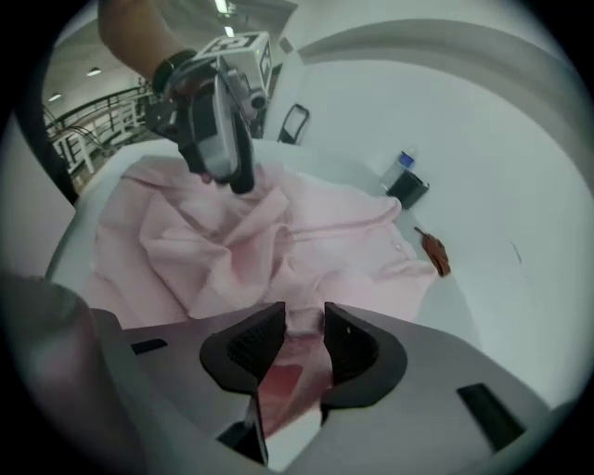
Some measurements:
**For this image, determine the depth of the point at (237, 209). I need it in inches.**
7.6 inches

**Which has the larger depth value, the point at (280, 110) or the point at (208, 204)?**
The point at (280, 110)

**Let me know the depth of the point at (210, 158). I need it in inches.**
3.2 inches

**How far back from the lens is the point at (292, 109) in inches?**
48.3 inches

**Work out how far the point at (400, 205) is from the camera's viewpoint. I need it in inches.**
12.8 inches

